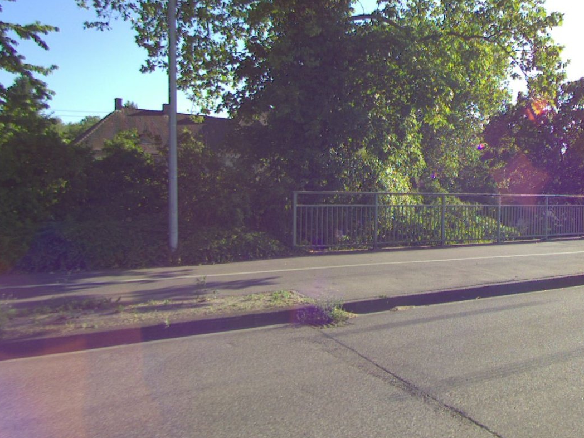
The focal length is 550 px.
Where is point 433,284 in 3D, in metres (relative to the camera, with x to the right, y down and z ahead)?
(2.19, 0.97, 8.34)

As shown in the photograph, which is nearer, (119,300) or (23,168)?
(119,300)

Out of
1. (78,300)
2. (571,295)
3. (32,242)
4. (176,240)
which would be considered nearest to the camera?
(78,300)

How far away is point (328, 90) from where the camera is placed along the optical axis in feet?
42.0

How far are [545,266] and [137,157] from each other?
28.2 ft

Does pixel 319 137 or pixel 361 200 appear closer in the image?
pixel 319 137

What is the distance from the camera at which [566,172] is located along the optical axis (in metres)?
30.0

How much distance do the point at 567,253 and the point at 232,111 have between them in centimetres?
921

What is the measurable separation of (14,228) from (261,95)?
5.54 m

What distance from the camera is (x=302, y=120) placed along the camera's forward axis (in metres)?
12.5

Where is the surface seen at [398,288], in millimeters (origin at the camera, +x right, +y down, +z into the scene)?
(1599, 993, 8126)

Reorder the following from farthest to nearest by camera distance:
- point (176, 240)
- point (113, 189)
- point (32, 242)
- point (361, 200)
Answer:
point (361, 200), point (113, 189), point (176, 240), point (32, 242)

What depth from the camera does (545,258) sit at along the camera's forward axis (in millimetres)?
10953

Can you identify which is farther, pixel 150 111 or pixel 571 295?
pixel 150 111

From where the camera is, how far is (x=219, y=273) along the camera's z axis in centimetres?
943

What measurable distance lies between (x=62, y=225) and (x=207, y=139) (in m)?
5.41

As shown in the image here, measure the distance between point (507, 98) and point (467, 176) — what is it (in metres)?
6.49

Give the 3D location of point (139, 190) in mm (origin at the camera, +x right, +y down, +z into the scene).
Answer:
(-3226, -613, 12640)

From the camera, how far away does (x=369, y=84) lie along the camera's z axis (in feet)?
51.4

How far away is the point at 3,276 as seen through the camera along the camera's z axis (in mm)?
9396

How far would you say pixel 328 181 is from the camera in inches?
580

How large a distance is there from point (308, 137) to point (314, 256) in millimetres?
2993

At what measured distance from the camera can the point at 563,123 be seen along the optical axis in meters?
28.7
